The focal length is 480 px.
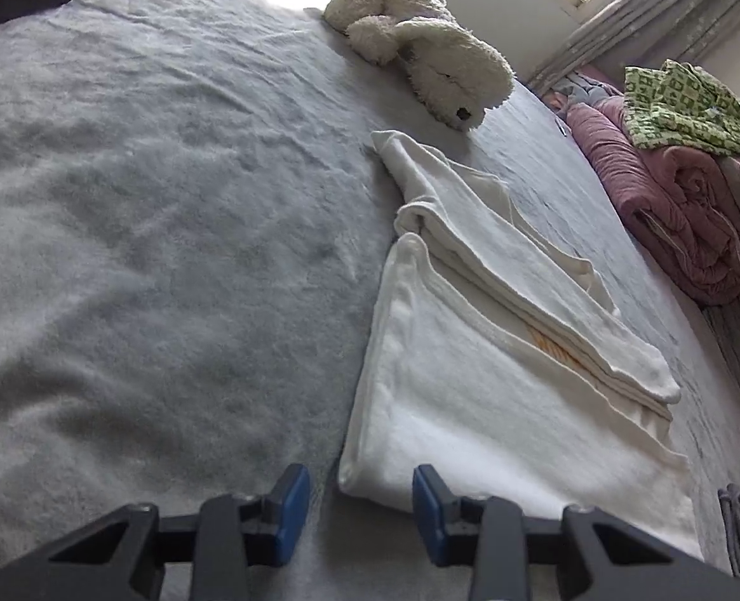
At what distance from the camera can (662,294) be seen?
2.738 ft

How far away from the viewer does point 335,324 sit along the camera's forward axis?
21.4cm

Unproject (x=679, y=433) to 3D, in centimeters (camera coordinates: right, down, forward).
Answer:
(36.6, 14.4, 45.6)

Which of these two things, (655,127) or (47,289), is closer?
(47,289)

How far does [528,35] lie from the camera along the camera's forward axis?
2173mm

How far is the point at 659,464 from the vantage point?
34.4 cm

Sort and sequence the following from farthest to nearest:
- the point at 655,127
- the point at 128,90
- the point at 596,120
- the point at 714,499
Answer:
the point at 596,120 → the point at 655,127 → the point at 714,499 → the point at 128,90

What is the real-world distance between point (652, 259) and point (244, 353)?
1.13m

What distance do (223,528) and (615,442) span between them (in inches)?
12.68

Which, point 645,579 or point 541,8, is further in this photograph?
point 541,8

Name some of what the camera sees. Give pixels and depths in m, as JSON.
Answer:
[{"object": "white garment", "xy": [466, 399], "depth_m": 0.233}, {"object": "rolled pink quilt", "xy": [682, 203], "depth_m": 0.999}, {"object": "green patterned cloth", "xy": [696, 106], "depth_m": 1.049}, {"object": "white plush dog", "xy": [429, 44], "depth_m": 0.497}, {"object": "grey bed cover", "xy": [110, 233], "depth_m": 0.169}]

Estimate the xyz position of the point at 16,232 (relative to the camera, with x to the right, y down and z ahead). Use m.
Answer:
(-0.131, -0.030, 0.141)

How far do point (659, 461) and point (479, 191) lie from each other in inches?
11.34

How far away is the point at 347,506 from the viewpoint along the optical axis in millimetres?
159

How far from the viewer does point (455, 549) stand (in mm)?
95

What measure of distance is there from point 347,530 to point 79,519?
0.299 feet

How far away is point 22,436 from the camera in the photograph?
10.5 centimetres

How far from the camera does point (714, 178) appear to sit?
94.8 cm
